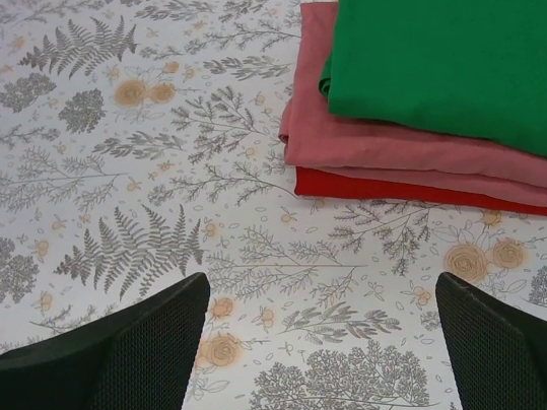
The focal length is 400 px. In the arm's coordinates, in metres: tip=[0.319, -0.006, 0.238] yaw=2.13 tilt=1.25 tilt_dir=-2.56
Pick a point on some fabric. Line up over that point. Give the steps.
Fabric: at (518, 66)
Spot straight below the gripper: (345, 343)
Error right in the picture ≈ 0.149 m
Error up in the picture ≈ 0.206 m
Picture right, in the arm's axes = (cos(yaw), sin(yaw)) = (cos(2.13), sin(2.13)) = (-0.531, 0.848)
Picture up, in the arm's axes = (-sin(yaw), cos(yaw)) = (-0.848, -0.531)
Move = error right * picture right + error up * picture up = 0.149 * (-0.531, 0.848) + 0.206 * (-0.848, -0.531) = (-0.254, 0.017) m
New position = tip + move = (0.319, -0.006) + (-0.254, 0.017) = (0.065, 0.011) m
Distance to move = sqrt((-0.254)^2 + 0.017^2) = 0.255 m
Lined up before moving (within 0.02 m)? 0.255 >= 0.02, so no
